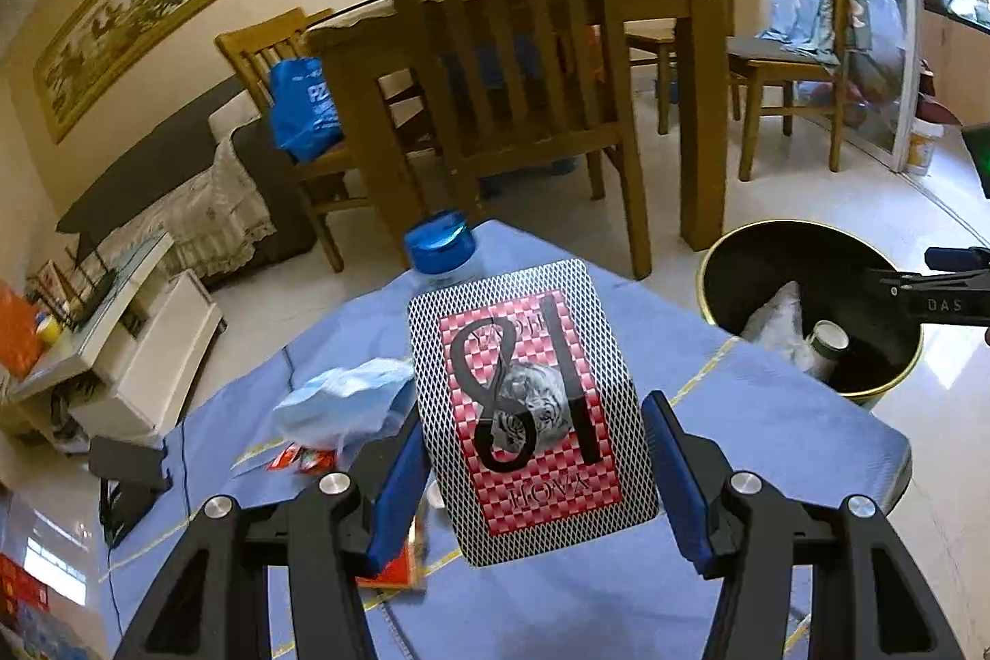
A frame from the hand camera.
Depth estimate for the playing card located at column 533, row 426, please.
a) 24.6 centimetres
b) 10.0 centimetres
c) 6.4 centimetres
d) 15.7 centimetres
b
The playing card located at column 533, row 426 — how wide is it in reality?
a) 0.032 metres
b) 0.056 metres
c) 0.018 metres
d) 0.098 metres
b
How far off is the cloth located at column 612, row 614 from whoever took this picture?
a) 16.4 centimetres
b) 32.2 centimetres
a
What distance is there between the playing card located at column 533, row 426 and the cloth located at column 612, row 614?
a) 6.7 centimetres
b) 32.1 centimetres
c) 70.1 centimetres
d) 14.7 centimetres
d
